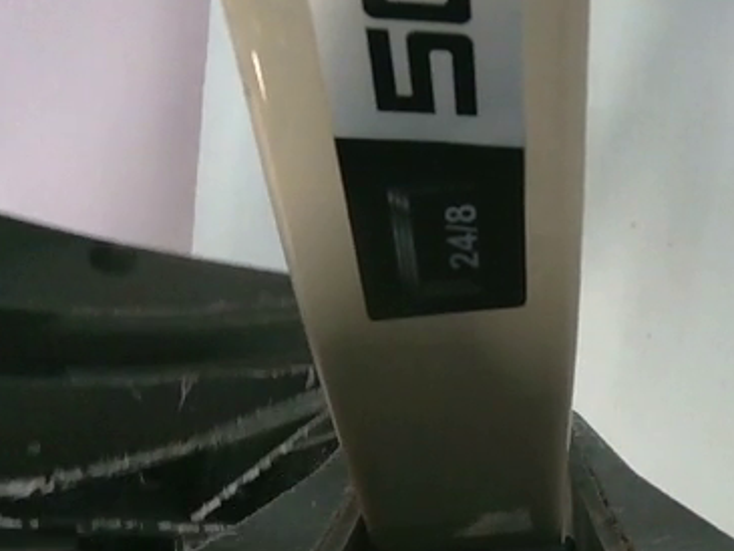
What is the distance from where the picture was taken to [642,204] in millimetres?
262

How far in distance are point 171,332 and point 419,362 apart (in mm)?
89

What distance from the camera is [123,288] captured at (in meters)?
0.163

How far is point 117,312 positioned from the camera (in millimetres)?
161

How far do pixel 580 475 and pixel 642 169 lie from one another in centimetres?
17.9

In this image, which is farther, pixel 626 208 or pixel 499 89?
pixel 626 208

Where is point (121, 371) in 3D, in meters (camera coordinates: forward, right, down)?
(0.163, -0.048, 0.019)

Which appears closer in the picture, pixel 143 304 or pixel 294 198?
pixel 294 198

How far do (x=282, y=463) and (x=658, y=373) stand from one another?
147 mm

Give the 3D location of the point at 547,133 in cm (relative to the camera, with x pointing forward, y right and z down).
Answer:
(7.3, 1.7, -1.3)

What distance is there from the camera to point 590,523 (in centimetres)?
9.1

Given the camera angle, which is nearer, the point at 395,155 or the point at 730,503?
the point at 395,155

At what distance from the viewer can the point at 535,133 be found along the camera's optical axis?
73mm

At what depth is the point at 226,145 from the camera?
1.703 feet

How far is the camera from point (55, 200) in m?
0.556

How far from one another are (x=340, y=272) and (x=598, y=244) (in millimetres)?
214

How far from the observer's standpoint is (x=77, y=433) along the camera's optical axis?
0.155 metres

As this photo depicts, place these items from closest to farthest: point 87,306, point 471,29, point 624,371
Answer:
point 471,29
point 87,306
point 624,371

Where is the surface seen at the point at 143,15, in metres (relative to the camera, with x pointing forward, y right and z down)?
(0.552, -0.143, -0.168)

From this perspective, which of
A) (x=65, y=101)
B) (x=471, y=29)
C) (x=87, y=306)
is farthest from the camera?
(x=65, y=101)

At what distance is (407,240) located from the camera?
3.12 inches

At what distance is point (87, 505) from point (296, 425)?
41 mm
